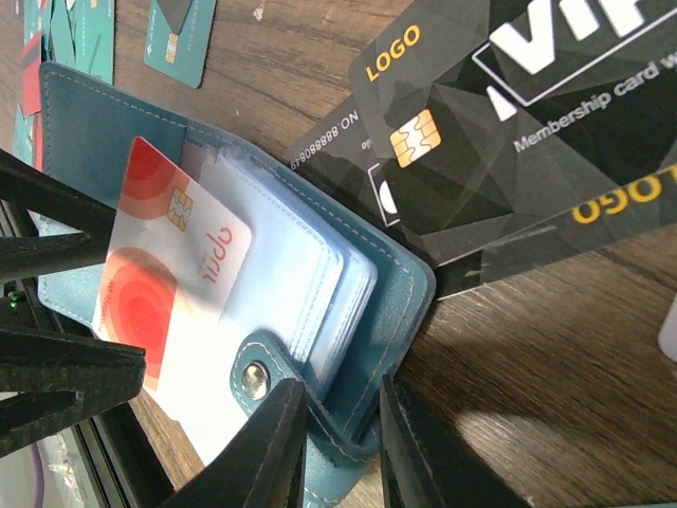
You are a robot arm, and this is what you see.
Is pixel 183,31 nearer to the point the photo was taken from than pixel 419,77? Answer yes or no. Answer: no
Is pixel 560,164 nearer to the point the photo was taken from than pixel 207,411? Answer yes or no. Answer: yes
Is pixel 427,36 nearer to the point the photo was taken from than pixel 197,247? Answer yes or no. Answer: yes
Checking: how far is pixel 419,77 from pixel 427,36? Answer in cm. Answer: 0.8 centimetres
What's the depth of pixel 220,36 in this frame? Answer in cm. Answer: 14.1 centimetres
